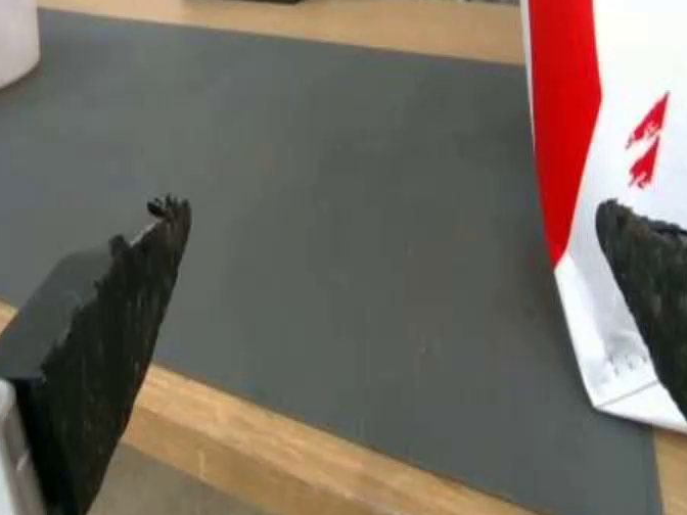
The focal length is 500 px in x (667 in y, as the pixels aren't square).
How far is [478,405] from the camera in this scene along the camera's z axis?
20.5 cm

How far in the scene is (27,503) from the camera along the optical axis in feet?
0.23

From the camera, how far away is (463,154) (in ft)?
1.17

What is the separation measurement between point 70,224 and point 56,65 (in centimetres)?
29.0

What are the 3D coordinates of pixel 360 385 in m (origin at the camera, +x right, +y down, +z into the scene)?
(0.007, 0.041, 0.213)

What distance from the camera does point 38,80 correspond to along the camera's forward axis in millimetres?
486

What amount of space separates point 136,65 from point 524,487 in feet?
1.59

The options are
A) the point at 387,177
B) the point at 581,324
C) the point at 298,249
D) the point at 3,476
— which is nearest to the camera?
the point at 3,476

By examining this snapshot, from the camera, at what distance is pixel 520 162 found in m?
0.35

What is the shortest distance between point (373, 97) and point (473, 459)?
0.30m

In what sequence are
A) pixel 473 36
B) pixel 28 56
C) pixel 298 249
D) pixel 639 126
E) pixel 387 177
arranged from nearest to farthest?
pixel 639 126 → pixel 298 249 → pixel 387 177 → pixel 28 56 → pixel 473 36

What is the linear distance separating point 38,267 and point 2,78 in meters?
0.25

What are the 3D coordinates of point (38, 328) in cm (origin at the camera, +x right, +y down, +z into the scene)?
(-4.9, 0.8, 8.1)

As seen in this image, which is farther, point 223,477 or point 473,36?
point 473,36

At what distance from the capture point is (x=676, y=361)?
0.10 meters

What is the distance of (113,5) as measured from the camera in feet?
2.36

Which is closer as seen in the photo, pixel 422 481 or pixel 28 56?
pixel 422 481

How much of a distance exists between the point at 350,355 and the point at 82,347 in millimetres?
151

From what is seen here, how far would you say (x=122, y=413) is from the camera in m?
0.10

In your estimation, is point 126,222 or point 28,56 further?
point 28,56

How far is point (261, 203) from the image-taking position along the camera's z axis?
31.6 cm

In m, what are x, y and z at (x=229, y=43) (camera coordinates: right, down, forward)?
(-0.133, -0.187, 0.570)

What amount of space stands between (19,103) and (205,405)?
36.2 cm
